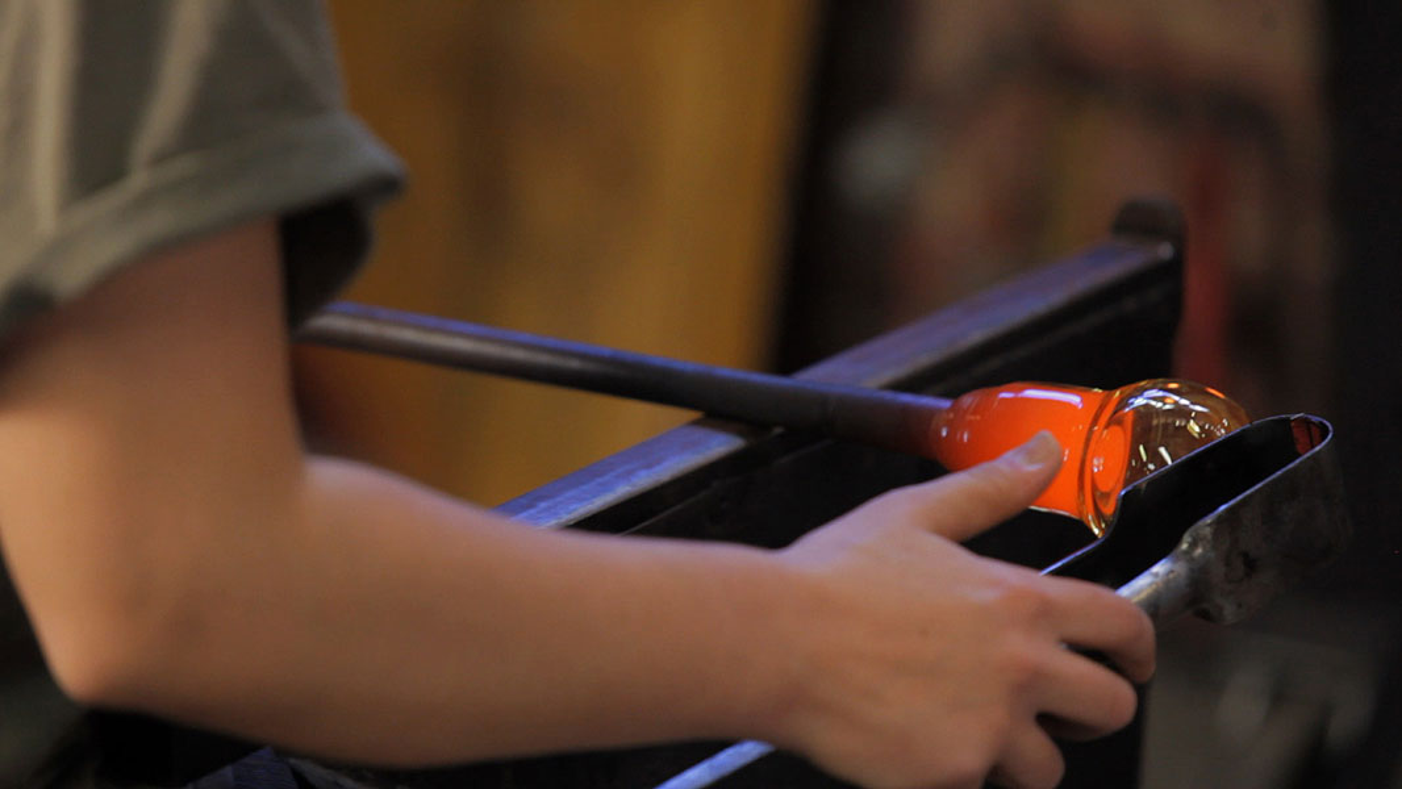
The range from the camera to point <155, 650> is 69 cm.
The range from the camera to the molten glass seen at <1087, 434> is 92 cm.
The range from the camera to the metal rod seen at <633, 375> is 112 cm.
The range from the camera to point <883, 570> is 78 cm.
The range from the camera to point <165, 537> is 68 cm.
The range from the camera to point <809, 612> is 77 cm.
